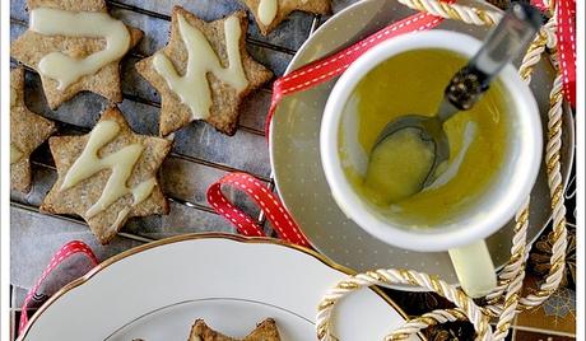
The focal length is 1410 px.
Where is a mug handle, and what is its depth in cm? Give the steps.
Position in the image: (474, 269)
Edges: (465, 246), (484, 295)
Span in the image = sqrt((484 - 465)**2 + (295 - 246)**2) = 53 px
Physical span ~ 2.1 cm
Depth = focal length * physical span / span in the image = 1410 * 2.1 / 53 = 55.9 cm
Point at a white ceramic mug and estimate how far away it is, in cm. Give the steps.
Position in the image: (488, 200)
Edges: (368, 52), (493, 286)
Span in the image = sqrt((493 - 368)**2 + (286 - 52)**2) = 265 px
Physical span ~ 10.3 cm
Depth = focal length * physical span / span in the image = 1410 * 10.3 / 265 = 54.8 cm
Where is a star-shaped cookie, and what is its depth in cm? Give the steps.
Position in the image: (107, 176)
Edges: (41, 210), (170, 141)
Span in the image = sqrt((170 - 41)**2 + (210 - 141)**2) = 146 px
Physical span ~ 6.4 cm
Depth = focal length * physical span / span in the image = 1410 * 6.4 / 146 = 61.8 cm
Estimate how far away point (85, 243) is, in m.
0.63
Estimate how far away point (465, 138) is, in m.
0.57
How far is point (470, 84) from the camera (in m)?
0.52
